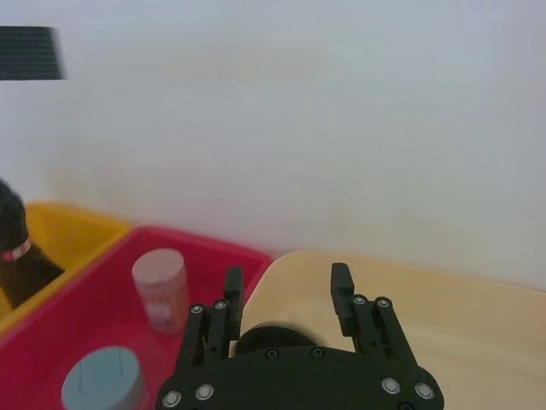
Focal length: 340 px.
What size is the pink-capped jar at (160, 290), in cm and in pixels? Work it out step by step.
Real size ≈ 8.8 cm
Opposite edges: (155, 250), (167, 333)
Size in the image = √((167 - 155)² + (333 - 250)²) = 84 px
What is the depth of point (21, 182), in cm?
46.9
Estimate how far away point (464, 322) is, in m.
0.339
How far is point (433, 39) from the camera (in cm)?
23.9
